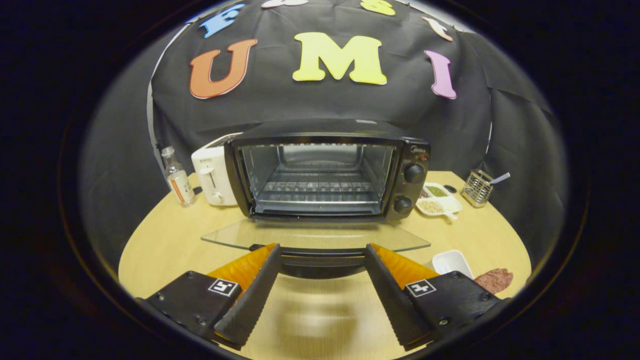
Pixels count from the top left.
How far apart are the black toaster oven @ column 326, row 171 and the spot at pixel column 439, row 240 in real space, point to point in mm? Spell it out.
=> three hundred fifty-two millimetres
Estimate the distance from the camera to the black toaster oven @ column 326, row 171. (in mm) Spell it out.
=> four hundred fifty-four millimetres
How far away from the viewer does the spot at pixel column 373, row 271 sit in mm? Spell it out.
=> one hundred eight millimetres
